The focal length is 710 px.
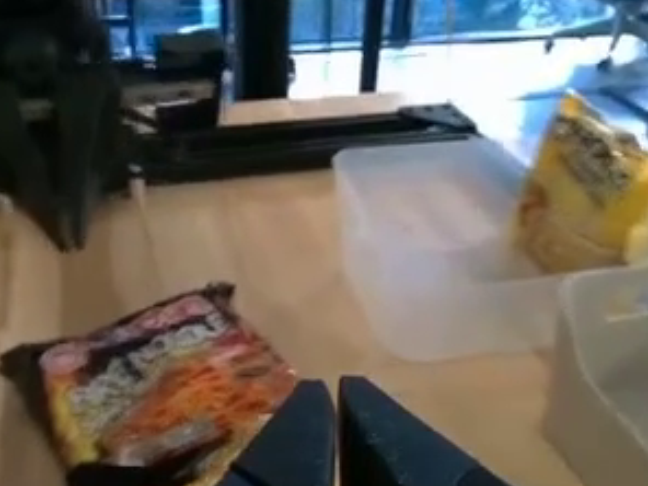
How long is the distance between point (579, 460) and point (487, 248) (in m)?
0.215

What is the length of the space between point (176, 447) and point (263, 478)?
260 mm

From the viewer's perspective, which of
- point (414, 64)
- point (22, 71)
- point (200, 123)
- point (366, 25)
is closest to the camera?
point (22, 71)

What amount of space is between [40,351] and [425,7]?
144.52 inches

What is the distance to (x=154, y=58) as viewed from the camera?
339mm

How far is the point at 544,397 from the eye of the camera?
1.323 ft

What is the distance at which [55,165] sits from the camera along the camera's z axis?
31.1 cm

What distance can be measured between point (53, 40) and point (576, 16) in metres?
4.090

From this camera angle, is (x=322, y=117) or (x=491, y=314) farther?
(x=322, y=117)

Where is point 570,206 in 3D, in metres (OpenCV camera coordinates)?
(0.159, -0.023, 0.479)

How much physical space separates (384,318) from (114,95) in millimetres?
197

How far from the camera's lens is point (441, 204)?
60.0 centimetres

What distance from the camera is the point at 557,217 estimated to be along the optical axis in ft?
1.614

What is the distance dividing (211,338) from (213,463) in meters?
0.081

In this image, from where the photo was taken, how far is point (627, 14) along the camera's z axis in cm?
387.1

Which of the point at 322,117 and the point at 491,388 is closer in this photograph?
the point at 491,388

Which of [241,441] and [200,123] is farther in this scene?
[200,123]

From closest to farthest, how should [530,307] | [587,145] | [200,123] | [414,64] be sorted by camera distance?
1. [200,123]
2. [530,307]
3. [587,145]
4. [414,64]

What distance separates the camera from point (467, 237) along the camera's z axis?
555mm

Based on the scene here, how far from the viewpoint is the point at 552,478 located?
0.353m

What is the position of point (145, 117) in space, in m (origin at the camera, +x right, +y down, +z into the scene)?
(-0.091, -0.064, 0.360)

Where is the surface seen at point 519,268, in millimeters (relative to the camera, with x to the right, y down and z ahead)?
(139, 19, 520)

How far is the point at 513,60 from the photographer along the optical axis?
3832 mm
